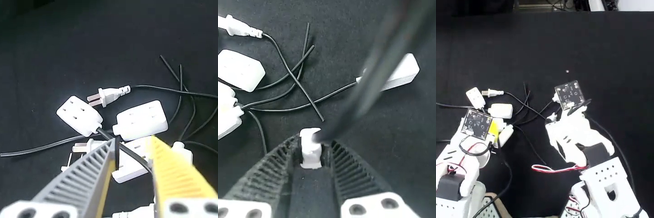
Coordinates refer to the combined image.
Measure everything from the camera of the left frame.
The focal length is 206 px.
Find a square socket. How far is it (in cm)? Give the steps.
Position in the image: (79, 116)
Edges: (72, 128), (90, 105)
Span in the image = √((90 − 72)² + (128 − 105)²) = 29 px
Physical span ≈ 3.0 cm
Depth = focal length × physical span ÷ span in the image = 206 × 3.0 ÷ 29 = 21.3 cm
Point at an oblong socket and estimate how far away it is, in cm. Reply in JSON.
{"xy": [140, 119], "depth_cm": 20.6}
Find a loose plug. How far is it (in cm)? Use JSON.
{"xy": [107, 96], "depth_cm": 23.0}
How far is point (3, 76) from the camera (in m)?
0.297
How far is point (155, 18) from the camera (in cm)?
30.3
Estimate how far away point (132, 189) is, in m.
0.194
